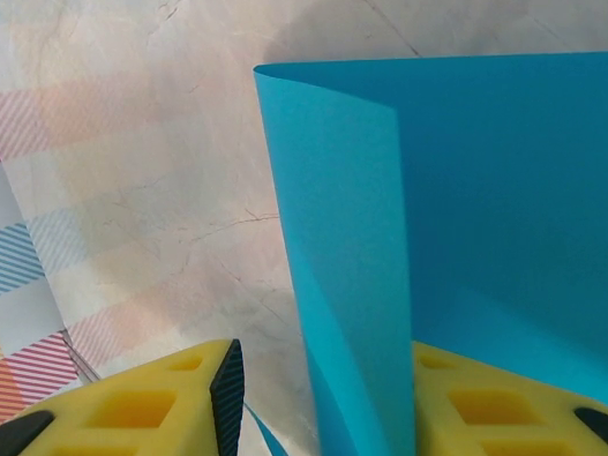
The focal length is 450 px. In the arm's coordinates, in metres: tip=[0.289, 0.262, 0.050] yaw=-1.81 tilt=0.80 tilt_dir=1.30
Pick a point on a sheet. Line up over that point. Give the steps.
Sheet: at (494, 236)
Spot straight below the gripper: (402, 292)
Error right in the picture: about 0.018 m
Error up in the picture: about 0.023 m
Picture right, in the arm's axes = (cos(yaw), sin(yaw)) = (cos(-1.81), sin(-1.81)) = (-0.237, -0.972)
Picture up, in the arm's axes = (-sin(yaw), cos(yaw)) = (0.972, -0.237)
Move = error right * picture right + error up * picture up = 0.018 * (-0.237, -0.972) + 0.023 * (0.972, -0.237) = (0.018, -0.023) m
Target = tip + move = (0.289, 0.262) + (0.018, -0.023) = (0.307, 0.239) m
Length of the move = sqrt(0.018^2 + (-0.023)^2) = 0.029 m
Lined up before the move (within 0.02 m)? 0.029 >= 0.02, so no
